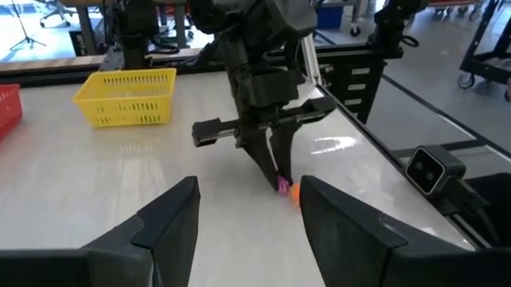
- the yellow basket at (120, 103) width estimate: 15 cm
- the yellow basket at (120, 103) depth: 45 cm
